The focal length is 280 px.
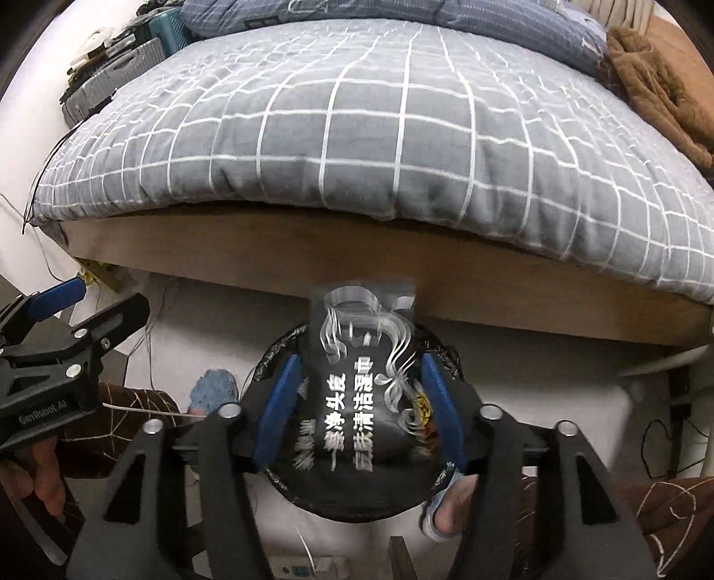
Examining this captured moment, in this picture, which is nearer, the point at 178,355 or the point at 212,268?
the point at 212,268

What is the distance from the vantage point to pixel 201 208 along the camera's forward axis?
0.792 ft

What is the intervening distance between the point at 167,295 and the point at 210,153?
711 mm

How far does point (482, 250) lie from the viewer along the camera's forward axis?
0.731 feet

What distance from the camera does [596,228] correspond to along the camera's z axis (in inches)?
6.01

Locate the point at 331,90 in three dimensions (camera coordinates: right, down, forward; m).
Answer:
(-0.023, -0.144, 0.159)

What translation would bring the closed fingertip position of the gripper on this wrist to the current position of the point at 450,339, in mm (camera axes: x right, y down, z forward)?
(200, 75, 475)

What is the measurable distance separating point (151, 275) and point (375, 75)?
0.922 metres

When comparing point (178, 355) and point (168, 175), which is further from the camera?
point (178, 355)

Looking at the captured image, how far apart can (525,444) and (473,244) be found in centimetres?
18.2

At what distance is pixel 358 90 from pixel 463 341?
56.5 cm

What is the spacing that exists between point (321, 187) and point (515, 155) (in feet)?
0.443

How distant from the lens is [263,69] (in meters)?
0.216

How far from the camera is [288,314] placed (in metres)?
0.644

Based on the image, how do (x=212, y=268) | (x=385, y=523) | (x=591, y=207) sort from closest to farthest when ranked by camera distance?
1. (x=591, y=207)
2. (x=212, y=268)
3. (x=385, y=523)

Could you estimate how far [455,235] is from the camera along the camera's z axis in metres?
0.217

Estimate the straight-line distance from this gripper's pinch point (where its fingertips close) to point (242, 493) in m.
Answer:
0.087

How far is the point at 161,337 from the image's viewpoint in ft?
2.031

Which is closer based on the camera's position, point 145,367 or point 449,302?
point 449,302

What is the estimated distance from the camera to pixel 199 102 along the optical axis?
0.181 meters

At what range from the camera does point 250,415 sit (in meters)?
0.078

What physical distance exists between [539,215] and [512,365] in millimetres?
518

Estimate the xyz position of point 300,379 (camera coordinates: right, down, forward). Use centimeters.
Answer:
(-2.7, 3.8, 11.3)

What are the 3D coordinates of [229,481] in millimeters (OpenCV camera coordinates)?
(-32, 45, 48)

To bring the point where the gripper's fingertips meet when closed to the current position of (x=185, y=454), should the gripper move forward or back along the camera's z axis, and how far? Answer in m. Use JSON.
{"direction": "back", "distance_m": 0.069}

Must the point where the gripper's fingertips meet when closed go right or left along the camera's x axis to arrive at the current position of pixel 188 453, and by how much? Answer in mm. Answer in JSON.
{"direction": "left", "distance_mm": 54}

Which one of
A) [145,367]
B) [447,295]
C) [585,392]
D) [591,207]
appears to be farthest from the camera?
[145,367]
